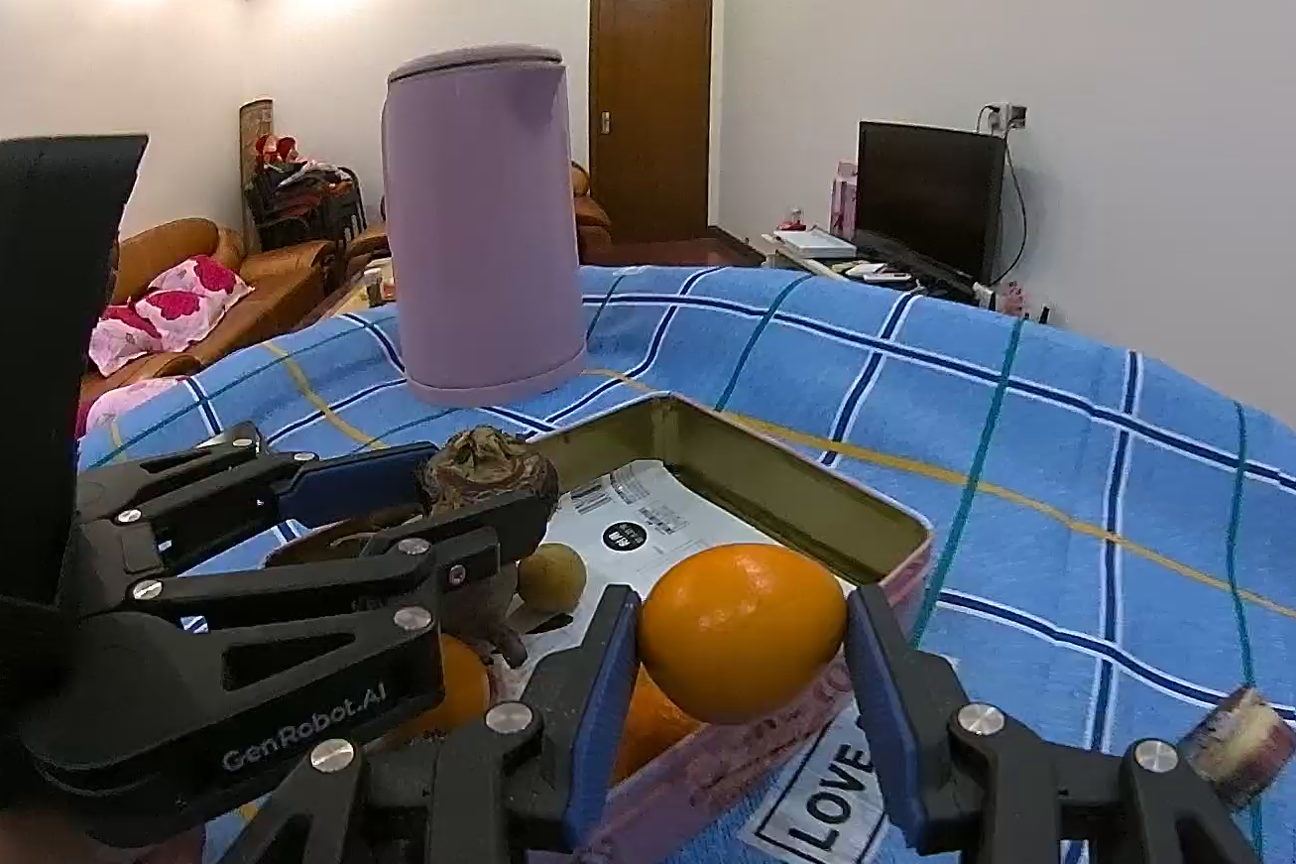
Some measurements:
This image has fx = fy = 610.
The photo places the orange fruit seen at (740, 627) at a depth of 10.4 centimetres.
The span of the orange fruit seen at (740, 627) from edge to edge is 3.7 centimetres.
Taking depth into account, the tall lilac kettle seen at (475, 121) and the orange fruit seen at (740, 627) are 32.4 centimetres apart.
